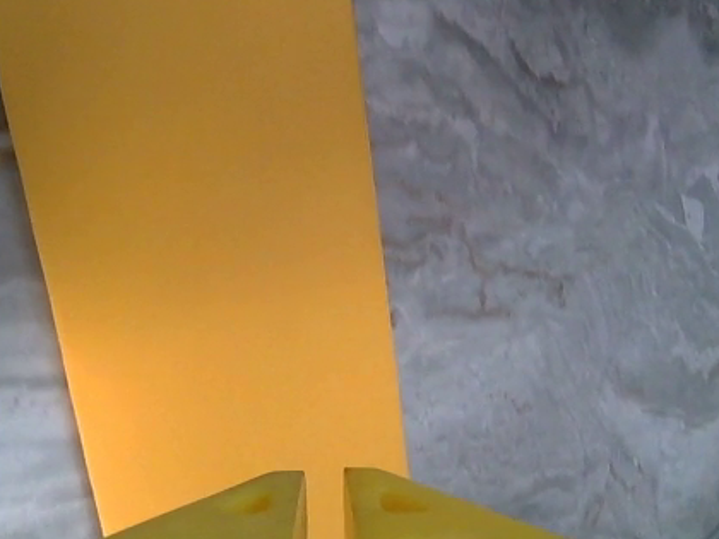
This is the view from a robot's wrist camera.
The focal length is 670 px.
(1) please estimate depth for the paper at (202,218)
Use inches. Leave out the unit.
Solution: 6.1
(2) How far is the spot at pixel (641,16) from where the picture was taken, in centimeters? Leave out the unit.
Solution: 30.0
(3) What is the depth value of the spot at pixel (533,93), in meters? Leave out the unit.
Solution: 0.247
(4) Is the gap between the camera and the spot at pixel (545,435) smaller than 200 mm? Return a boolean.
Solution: false
